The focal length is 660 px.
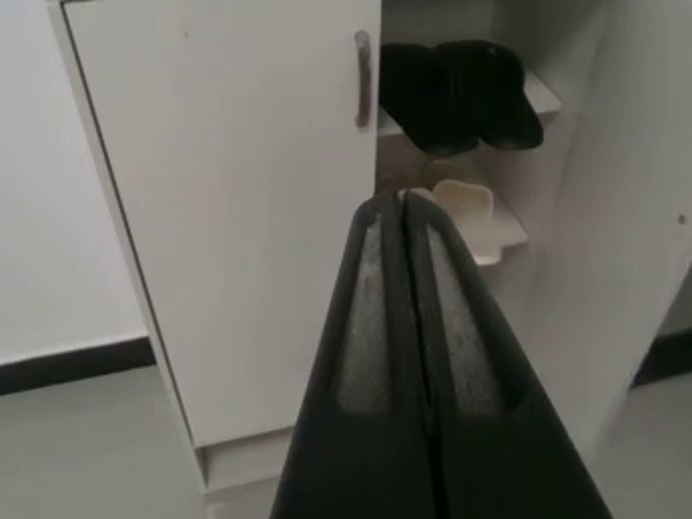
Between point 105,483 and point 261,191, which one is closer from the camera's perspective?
point 261,191

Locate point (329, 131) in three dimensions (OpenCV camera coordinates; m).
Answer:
(-0.015, -0.112, 0.574)

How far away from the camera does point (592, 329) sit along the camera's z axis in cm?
76.0

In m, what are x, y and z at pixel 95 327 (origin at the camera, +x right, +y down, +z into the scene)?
(-0.391, 0.106, 1.029)

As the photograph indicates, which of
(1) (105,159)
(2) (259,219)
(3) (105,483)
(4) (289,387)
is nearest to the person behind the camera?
(1) (105,159)

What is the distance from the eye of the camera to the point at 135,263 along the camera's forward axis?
1.972 ft

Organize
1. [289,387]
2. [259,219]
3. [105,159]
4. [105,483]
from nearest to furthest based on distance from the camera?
[105,159] < [259,219] < [289,387] < [105,483]

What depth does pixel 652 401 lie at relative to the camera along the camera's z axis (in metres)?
1.093

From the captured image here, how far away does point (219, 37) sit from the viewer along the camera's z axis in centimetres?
48.7

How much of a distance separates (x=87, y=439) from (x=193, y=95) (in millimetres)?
705

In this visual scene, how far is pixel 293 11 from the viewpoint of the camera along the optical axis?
19.31 inches

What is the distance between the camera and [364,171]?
24.26 inches

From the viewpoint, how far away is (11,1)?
685 mm

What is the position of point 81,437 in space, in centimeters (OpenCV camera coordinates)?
(-40.8, 27.4, 102.0)

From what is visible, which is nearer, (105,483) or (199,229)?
(199,229)

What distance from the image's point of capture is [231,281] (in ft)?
2.164

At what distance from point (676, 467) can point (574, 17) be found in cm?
72.1

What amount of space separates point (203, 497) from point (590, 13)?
803mm

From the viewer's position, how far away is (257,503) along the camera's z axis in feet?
3.135

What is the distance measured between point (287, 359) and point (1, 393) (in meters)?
0.570

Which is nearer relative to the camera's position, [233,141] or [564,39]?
[233,141]

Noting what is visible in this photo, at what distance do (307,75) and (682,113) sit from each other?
1.035ft

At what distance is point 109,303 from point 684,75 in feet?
2.693
